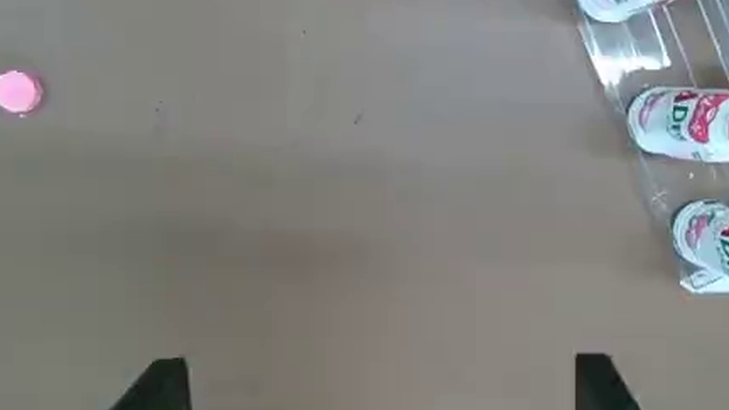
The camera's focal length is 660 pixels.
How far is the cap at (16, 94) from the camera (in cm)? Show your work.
Actual size ~ 4.1 cm
Edge pixels: (11, 111), (24, 71)
Size in the image = sqrt((24 - 11)**2 + (111 - 71)**2) = 42 px
Distance = focal length * actual size / size in the image = 660 * 4.1 / 42 = 64.4 cm
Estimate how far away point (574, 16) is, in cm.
64.5
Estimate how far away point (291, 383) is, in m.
0.654
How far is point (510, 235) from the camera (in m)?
0.655
